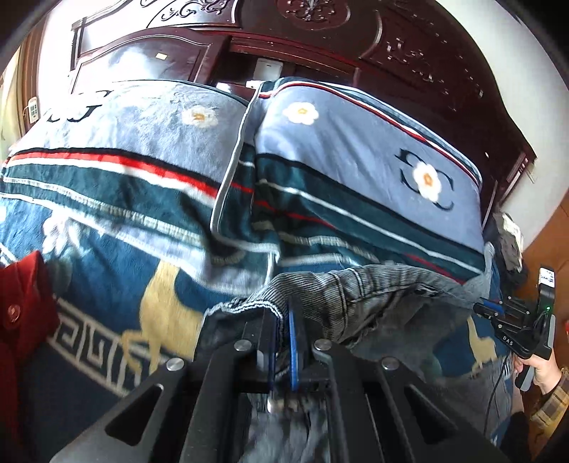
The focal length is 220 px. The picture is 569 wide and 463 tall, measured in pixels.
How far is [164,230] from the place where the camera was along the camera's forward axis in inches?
9.87

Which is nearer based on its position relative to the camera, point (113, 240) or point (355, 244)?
point (113, 240)

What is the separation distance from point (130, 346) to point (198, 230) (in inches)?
6.23

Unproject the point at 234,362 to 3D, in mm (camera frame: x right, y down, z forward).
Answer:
(-16, 40, 66)

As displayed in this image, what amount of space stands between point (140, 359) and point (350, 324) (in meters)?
0.203

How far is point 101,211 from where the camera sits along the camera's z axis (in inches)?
9.16

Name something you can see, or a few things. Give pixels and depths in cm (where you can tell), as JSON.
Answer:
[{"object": "patterned blue blanket", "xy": [107, 285], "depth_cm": 20.3}, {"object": "red garment", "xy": [21, 313]}, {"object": "dark carved wooden headboard", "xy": [409, 46]}]

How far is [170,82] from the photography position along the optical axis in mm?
294

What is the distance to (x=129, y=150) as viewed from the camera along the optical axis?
226 mm

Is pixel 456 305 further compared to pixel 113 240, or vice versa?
pixel 113 240

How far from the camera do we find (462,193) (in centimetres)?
38.4

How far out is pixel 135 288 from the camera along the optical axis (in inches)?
8.53

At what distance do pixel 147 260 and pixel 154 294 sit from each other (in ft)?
0.163

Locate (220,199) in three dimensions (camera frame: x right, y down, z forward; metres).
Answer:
(-0.073, -0.054, 0.255)

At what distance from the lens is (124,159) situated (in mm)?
226

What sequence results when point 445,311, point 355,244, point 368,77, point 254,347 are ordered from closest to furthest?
point 254,347 → point 445,311 → point 355,244 → point 368,77

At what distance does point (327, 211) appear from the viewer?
0.336 meters

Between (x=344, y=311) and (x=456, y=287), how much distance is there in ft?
0.450
